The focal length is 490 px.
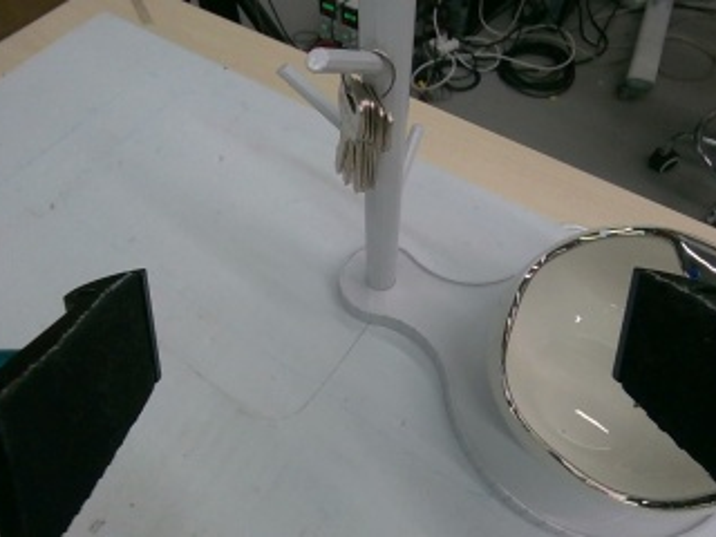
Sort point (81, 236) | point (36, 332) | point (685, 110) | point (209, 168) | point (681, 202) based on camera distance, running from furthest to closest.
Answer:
point (685, 110), point (681, 202), point (209, 168), point (81, 236), point (36, 332)

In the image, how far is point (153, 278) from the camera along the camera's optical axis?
353 mm

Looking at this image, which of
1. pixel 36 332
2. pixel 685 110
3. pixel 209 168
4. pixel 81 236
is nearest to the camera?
pixel 36 332

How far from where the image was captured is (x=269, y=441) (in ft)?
0.964

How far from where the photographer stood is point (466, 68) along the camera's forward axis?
145.4 cm

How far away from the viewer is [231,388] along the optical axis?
311 mm

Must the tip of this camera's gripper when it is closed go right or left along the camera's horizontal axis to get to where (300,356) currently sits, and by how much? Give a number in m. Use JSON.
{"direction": "left", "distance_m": 0.041}

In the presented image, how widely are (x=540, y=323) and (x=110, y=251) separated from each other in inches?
12.19

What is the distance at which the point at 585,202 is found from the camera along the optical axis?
398 mm

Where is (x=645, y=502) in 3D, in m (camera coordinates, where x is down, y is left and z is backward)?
(0.100, -0.123, -0.213)

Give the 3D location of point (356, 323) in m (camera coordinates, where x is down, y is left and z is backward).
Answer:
(0.037, 0.001, -0.334)

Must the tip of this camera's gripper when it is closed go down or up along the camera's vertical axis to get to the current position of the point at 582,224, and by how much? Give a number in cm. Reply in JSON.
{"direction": "up", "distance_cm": 4.0}

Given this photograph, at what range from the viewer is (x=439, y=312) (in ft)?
1.052

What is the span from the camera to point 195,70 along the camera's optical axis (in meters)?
0.477

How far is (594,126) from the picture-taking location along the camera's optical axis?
133.8 centimetres

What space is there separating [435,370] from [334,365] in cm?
6.5

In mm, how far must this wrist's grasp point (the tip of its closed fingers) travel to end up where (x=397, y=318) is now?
210

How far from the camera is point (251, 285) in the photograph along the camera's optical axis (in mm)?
349

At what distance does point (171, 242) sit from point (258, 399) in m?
0.146

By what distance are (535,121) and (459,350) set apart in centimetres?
121.6

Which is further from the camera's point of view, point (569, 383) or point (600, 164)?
point (600, 164)

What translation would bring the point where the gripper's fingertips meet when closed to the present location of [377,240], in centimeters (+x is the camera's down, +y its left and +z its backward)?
(-2.3, -0.8, -17.8)

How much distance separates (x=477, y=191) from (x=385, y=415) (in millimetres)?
191

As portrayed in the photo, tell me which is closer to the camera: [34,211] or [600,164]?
[34,211]

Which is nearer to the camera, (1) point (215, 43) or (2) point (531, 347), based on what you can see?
(2) point (531, 347)

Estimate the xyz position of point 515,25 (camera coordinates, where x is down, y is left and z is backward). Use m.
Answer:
(-0.746, -0.482, -1.513)

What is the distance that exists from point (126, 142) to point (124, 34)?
169mm
